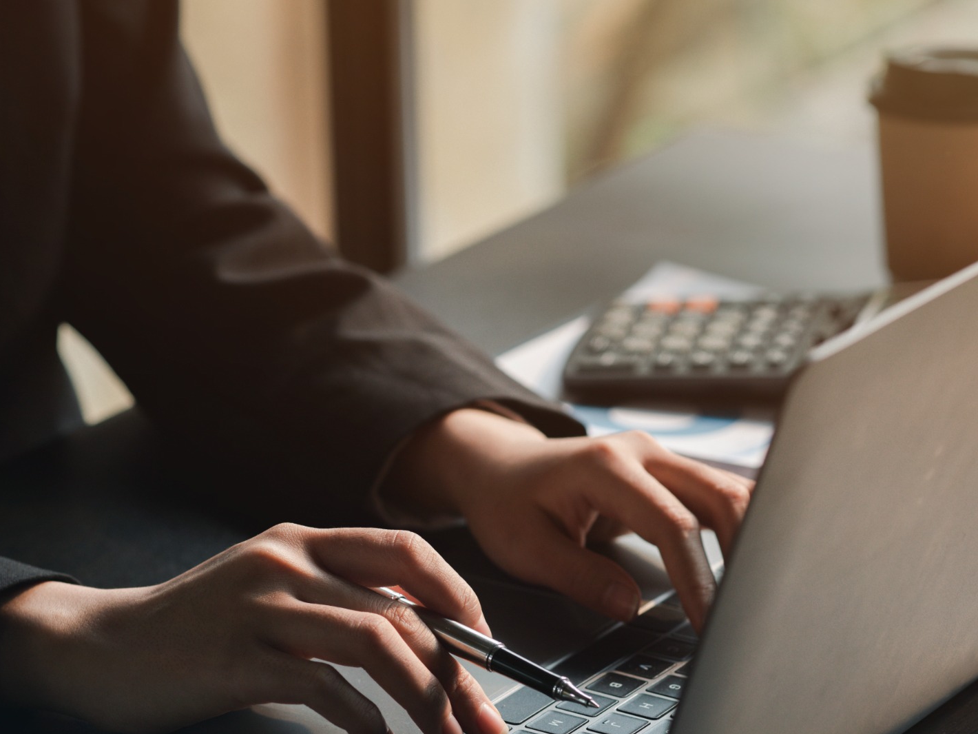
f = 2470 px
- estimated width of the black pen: 10 millimetres
